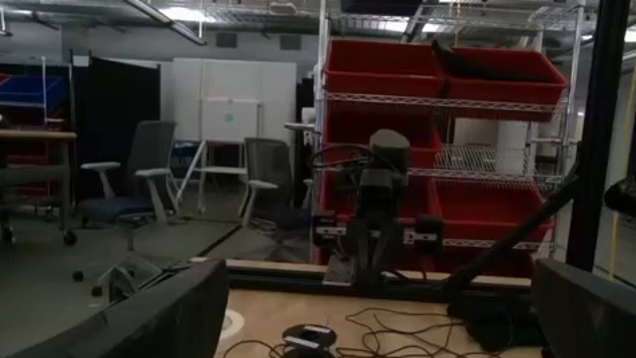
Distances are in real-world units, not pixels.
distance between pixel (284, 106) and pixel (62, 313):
3.14 m
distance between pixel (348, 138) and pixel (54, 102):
3.22 m
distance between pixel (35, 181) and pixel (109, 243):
0.82 m
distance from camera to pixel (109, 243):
4.06 m
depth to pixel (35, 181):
3.54 m
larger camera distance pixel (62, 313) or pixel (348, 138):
pixel (62, 313)
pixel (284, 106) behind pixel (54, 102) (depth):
1.00 m
